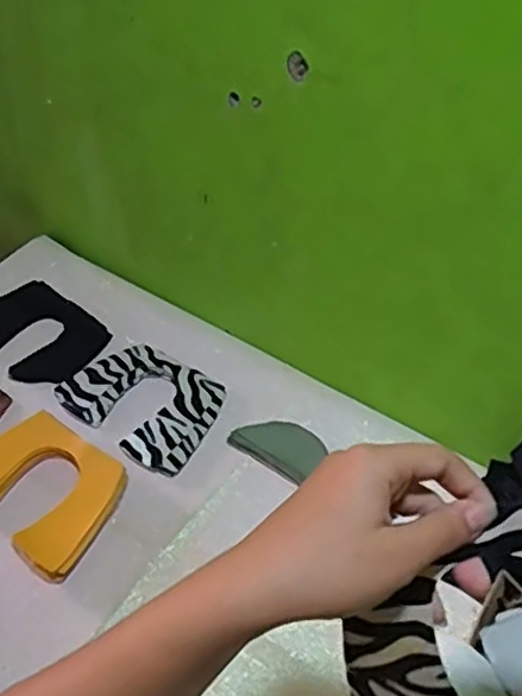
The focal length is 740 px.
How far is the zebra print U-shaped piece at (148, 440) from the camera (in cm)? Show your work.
Endpoints: (60, 382), (186, 466)
Real size ~ 16.1 cm
Apparent size = sqrt((186 - 60)**2 + (466 - 382)**2) = 151 px
Depth = focal length * real size / apparent size = 740 * 16.1 / 151 = 78.9 cm
